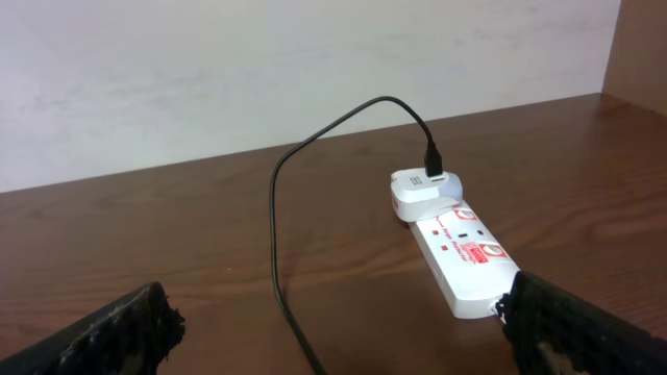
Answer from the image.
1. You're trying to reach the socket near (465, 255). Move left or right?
Right
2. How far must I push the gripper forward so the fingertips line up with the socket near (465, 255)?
6.6 in
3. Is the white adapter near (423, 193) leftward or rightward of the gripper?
Right
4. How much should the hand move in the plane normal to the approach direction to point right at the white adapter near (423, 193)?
3.5 in to the right / 2.9 in down
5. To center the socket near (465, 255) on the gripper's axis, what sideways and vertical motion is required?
4.5 in to the right / 4.1 in down
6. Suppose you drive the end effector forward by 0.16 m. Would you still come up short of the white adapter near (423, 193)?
Yes
